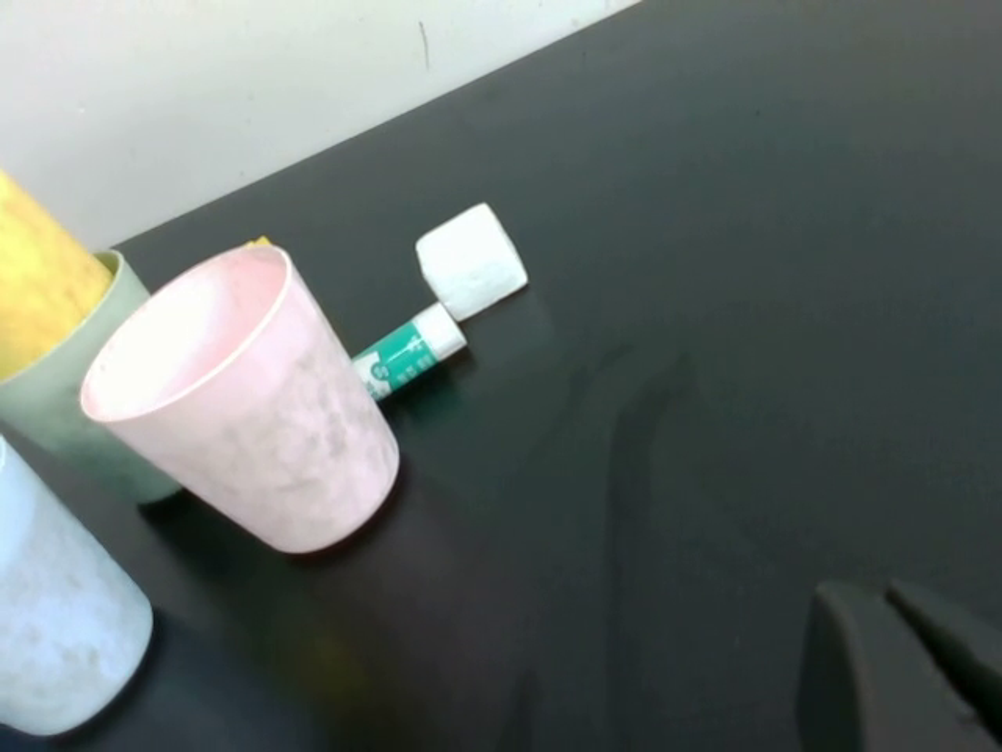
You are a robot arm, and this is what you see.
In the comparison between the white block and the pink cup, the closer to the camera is the pink cup.
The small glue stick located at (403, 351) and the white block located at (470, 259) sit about 43mm from each other.
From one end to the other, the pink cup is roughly 96mm.
